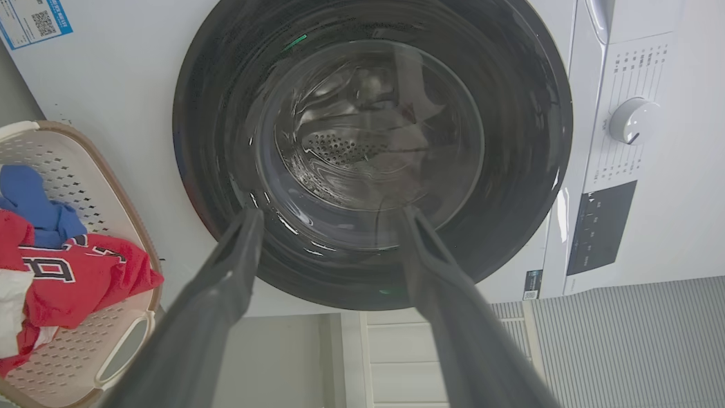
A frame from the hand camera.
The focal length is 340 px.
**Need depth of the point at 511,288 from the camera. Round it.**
23in

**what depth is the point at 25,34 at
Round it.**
16in

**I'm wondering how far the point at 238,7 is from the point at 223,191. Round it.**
9in

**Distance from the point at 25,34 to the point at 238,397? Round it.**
37in

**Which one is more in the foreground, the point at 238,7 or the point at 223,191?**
the point at 238,7

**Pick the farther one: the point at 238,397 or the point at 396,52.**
the point at 238,397

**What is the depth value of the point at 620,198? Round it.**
20in

